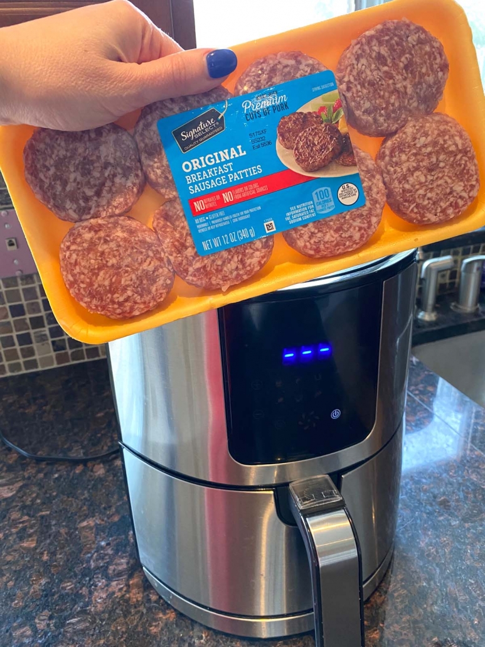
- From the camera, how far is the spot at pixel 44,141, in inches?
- Estimated at 17.7in.
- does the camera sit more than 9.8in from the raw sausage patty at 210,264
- yes
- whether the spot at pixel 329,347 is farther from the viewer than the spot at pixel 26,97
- yes
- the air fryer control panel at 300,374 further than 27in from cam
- no
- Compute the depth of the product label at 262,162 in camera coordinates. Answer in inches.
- 18.2in, roughly.
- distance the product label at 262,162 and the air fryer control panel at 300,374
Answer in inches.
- Estimated: 6.4in.
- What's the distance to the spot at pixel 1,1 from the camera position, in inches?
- Roughly 22.2in from the viewpoint.
